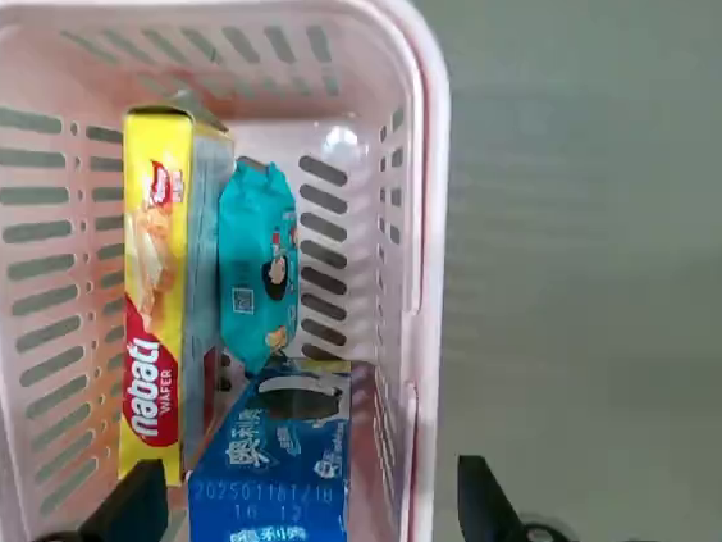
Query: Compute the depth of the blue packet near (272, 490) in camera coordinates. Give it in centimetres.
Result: Roughly 17.6 centimetres from the viewpoint.
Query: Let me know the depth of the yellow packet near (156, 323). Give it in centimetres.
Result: Somewhere near 24.8 centimetres.
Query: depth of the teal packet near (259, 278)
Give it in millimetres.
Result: 288 millimetres.
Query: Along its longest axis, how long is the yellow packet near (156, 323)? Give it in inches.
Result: Somewhere around 7.9 inches.
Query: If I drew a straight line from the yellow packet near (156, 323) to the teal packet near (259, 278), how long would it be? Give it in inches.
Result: I'd say 2.5 inches.
